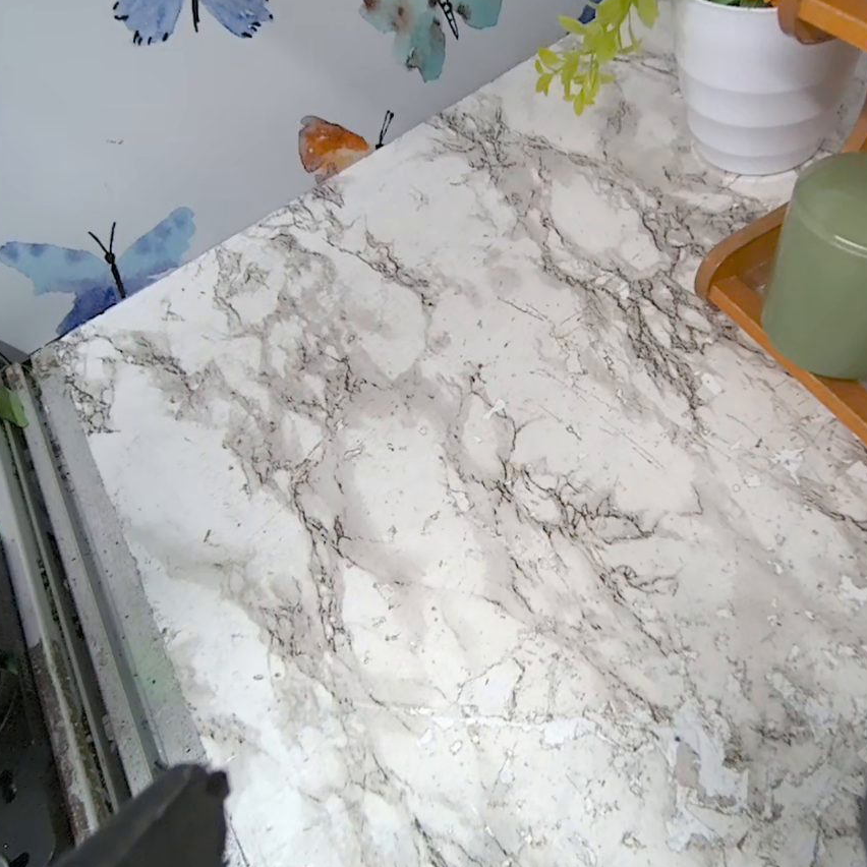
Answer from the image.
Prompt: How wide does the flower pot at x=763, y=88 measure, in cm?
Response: 10.1 cm

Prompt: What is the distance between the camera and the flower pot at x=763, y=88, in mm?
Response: 397 mm

